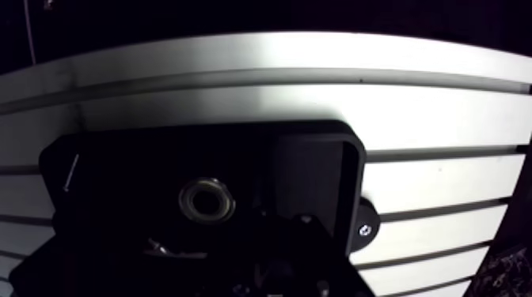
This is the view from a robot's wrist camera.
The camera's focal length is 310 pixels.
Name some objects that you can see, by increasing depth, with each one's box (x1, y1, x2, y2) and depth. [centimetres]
- metal screw: [148, 238, 169, 255], 19.0 cm
- metal screw: [359, 224, 372, 237], 19.2 cm

